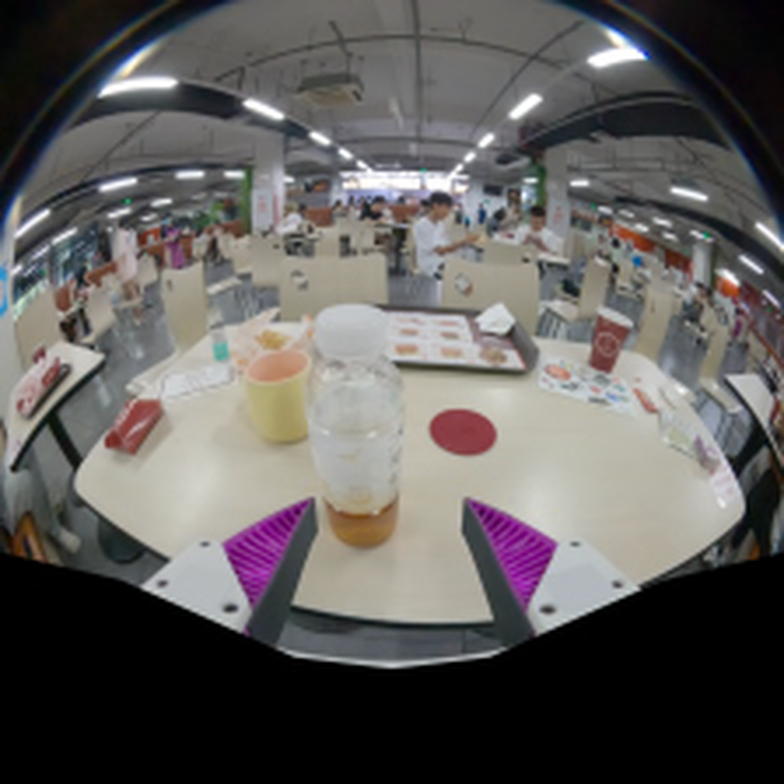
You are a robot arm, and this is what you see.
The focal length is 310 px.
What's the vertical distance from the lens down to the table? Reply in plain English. The camera is 26.6 cm above the table.
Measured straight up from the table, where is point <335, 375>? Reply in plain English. Relative to the table, the height of point <335, 375> is 17.7 cm.
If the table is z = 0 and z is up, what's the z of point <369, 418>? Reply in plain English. Point <369, 418> is 15.6 cm above the table.
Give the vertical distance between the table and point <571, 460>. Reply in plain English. Measured up from the table, point <571, 460> is at 0.0 cm.
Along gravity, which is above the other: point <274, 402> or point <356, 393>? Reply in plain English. The one that's higher is point <356, 393>.
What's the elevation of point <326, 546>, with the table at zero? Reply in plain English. Point <326, 546> is 0.0 cm above the table.
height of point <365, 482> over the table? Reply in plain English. Measured up from the table, point <365, 482> is at 10.2 cm.
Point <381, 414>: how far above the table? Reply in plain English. Measured up from the table, point <381, 414> is at 15.5 cm.
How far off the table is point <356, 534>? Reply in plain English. Point <356, 534> is 2.8 cm above the table.
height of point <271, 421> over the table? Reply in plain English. Point <271, 421> is 3.9 cm above the table.
